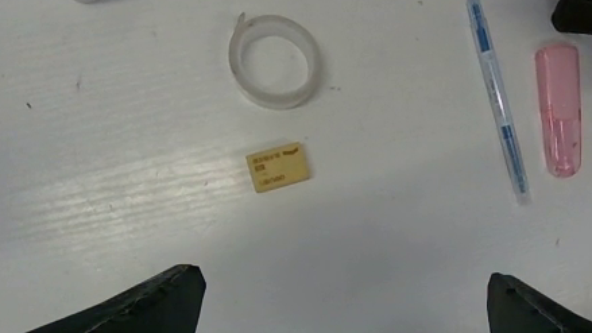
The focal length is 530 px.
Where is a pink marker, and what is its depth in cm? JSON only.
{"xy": [558, 127], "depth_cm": 34.0}
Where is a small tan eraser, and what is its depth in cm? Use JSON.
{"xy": [278, 167], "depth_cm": 30.3}
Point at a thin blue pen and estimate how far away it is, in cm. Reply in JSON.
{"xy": [496, 89], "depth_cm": 33.7}
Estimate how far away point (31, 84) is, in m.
0.286
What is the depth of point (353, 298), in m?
0.327
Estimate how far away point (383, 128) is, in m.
0.326
